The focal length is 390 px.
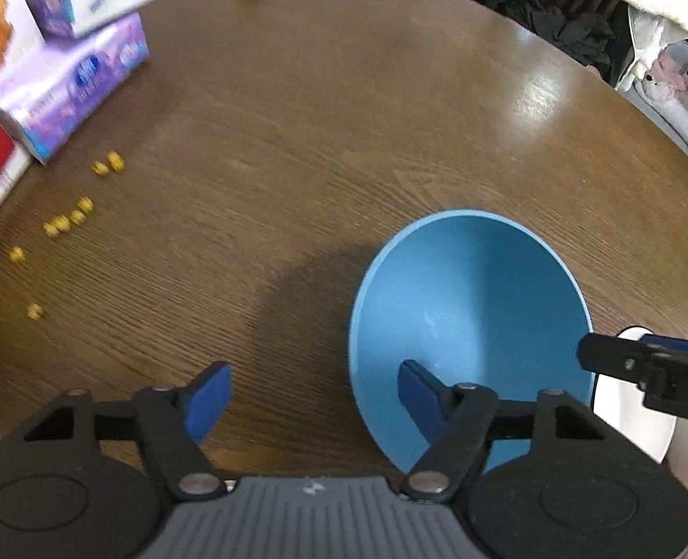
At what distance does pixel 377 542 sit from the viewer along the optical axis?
4.7 centimetres

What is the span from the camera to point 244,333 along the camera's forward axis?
0.233 metres

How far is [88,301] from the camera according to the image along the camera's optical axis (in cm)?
21.7

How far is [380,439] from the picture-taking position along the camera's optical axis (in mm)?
156

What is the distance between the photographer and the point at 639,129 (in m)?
0.411

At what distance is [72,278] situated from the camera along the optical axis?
0.219 metres

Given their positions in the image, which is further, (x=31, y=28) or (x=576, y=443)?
(x=31, y=28)

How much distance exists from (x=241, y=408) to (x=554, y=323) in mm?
197

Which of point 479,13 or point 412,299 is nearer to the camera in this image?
point 412,299

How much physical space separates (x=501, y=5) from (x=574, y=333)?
3.640ft

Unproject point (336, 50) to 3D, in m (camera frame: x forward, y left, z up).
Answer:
(0.325, 0.003, 0.214)

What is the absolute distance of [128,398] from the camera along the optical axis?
206 mm

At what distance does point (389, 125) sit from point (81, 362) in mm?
290

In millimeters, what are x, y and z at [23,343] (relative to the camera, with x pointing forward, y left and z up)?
(198, 215, -45)

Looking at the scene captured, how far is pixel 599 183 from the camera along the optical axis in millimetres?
345

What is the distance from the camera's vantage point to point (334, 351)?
241 mm

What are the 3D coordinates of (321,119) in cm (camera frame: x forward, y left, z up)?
(29.3, 1.7, 12.6)

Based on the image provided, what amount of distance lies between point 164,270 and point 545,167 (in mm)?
338

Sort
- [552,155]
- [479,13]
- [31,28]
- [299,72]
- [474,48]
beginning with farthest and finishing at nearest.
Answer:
[479,13] > [474,48] > [552,155] > [299,72] > [31,28]

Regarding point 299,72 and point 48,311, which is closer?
point 48,311

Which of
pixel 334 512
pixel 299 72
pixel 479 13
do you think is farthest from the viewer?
pixel 479 13

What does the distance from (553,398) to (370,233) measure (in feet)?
0.643

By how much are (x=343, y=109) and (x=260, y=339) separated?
194 mm
